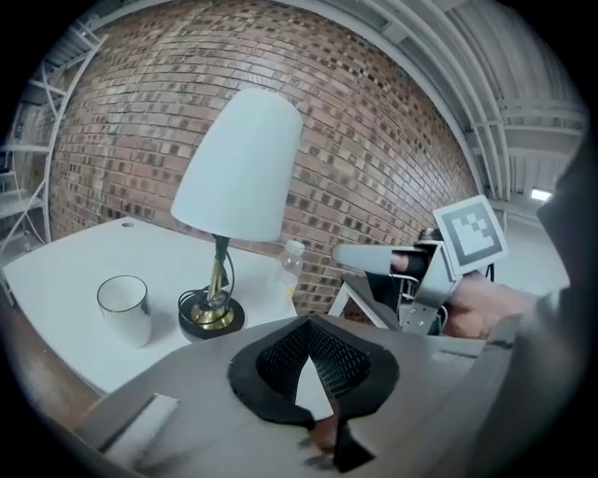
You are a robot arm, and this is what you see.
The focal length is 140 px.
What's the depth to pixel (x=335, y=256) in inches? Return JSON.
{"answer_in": 6.7}
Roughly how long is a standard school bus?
About 10 to 12 metres
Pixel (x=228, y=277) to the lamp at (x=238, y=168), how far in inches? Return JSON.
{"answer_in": 14.6}
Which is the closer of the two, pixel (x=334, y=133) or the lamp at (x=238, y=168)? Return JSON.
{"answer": "lamp at (x=238, y=168)"}
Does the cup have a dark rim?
Yes, it does.
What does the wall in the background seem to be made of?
Brick
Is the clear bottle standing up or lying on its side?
The clear bottle is standing upright.
